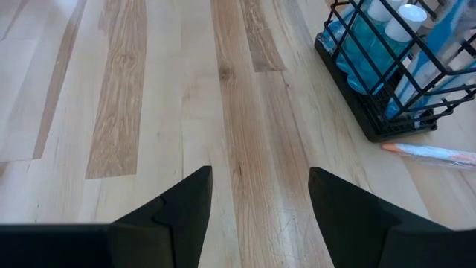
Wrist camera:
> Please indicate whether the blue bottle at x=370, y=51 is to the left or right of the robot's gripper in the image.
right
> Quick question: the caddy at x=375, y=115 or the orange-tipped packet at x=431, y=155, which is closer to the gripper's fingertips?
the caddy
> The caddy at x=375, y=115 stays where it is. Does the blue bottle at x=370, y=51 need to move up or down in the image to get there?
down
